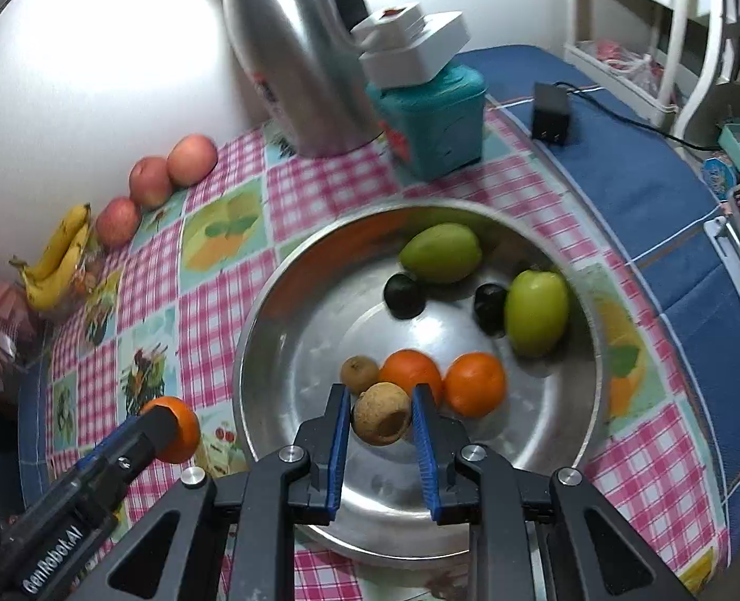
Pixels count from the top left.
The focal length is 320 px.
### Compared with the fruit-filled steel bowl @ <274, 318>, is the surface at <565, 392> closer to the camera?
Yes

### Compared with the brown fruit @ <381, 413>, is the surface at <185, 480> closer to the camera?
Yes

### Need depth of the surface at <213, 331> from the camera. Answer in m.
Approx. 0.272 m

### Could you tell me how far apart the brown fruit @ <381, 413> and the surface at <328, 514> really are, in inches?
Approx. 2.1 in

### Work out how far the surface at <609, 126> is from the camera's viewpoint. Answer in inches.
Approx. 10.0 in

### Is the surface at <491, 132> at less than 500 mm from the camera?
Yes

